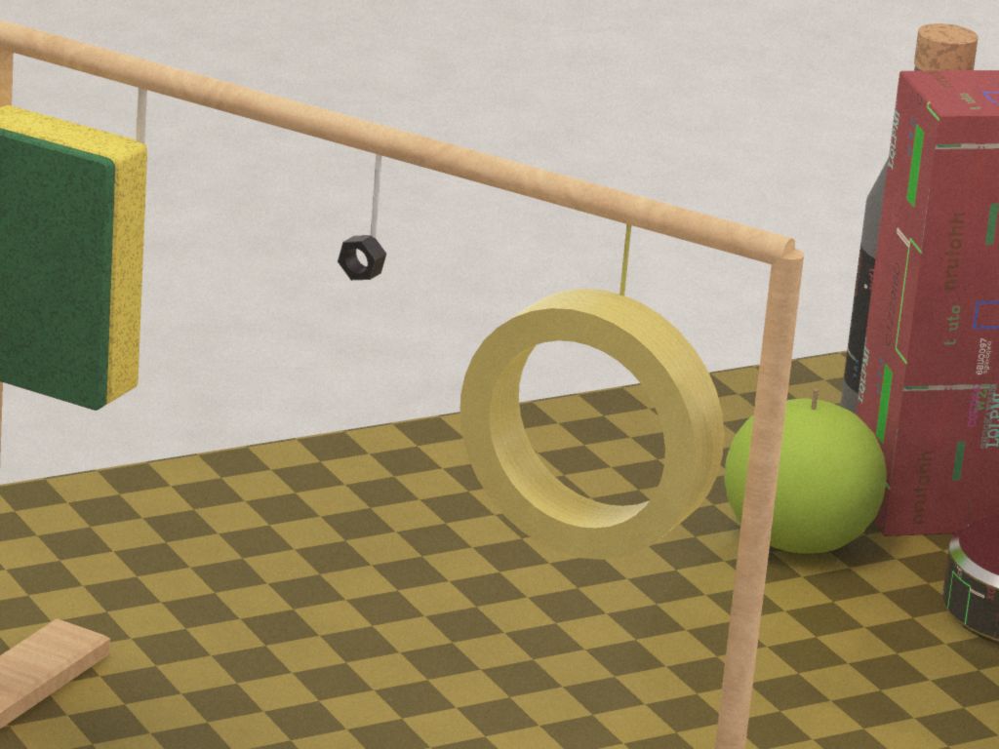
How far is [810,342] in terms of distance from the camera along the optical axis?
12.883ft

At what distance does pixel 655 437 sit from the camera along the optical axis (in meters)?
2.104

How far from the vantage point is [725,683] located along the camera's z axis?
1577 mm

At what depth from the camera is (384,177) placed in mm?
4233

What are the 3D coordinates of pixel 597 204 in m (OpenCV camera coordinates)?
(0.037, -0.064, 1.532)

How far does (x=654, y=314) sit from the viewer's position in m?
1.540

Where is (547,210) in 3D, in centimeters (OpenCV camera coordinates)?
(5.0, -16.9, 418.5)

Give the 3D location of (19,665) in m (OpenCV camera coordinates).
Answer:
(-0.213, 0.129, 1.804)

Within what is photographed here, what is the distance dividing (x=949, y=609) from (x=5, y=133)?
0.556 metres

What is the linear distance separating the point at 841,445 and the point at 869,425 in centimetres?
8.0

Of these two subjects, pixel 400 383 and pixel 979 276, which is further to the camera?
pixel 400 383

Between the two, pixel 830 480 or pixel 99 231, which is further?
pixel 830 480

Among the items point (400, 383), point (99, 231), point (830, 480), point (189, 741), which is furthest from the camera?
point (400, 383)

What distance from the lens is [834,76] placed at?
15.171ft

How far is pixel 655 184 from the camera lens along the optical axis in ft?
14.021

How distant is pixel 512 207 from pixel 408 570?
225.6 cm

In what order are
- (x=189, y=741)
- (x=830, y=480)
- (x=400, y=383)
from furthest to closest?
(x=400, y=383), (x=830, y=480), (x=189, y=741)

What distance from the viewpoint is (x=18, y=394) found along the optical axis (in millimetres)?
3677

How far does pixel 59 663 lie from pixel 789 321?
0.451m

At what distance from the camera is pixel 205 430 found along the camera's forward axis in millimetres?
3639

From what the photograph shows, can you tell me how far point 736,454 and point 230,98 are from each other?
0.460m
